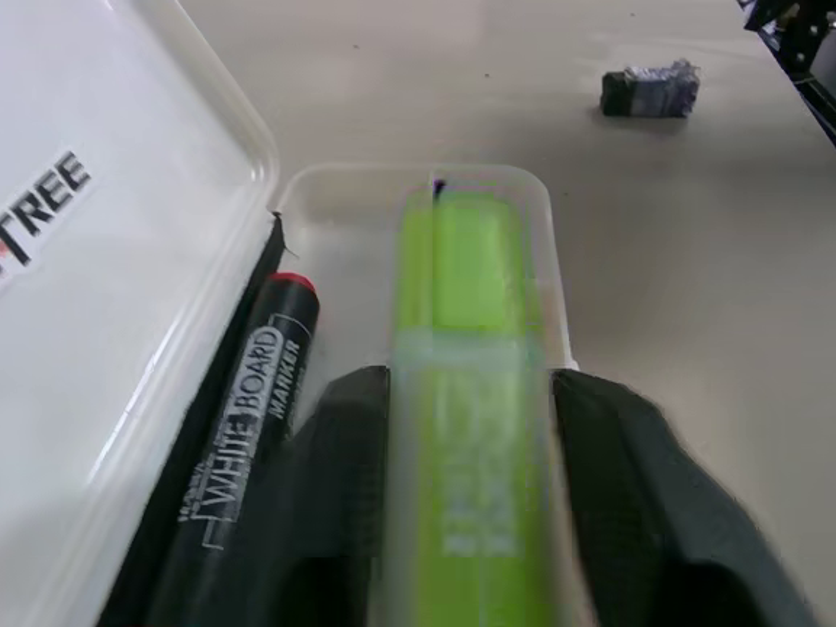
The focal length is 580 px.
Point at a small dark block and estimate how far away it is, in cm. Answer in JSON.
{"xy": [649, 90], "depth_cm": 24.9}
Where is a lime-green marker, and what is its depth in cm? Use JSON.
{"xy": [468, 437], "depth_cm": 9.6}
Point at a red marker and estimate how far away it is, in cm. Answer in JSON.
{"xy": [215, 494], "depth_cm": 10.9}
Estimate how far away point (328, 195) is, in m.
0.21
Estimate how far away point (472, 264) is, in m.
0.12
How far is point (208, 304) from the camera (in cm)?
15.1
